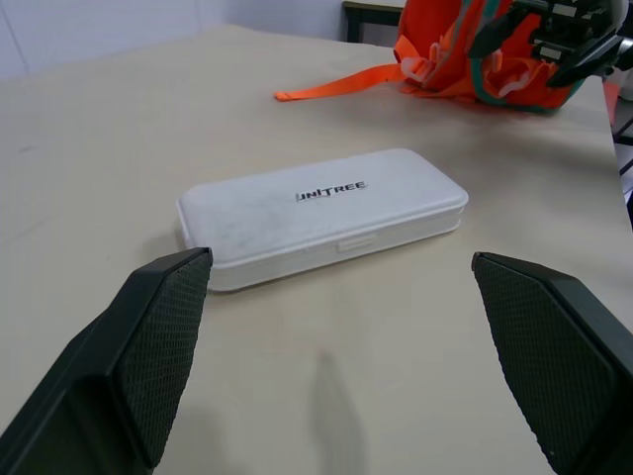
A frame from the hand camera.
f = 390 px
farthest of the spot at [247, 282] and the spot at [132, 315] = the spot at [247, 282]
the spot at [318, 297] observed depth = 207 millimetres
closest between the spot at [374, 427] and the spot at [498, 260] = the spot at [498, 260]
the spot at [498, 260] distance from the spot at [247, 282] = 137 millimetres
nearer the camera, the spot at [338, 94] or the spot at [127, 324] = the spot at [127, 324]
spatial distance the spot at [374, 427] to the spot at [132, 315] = 120 millimetres
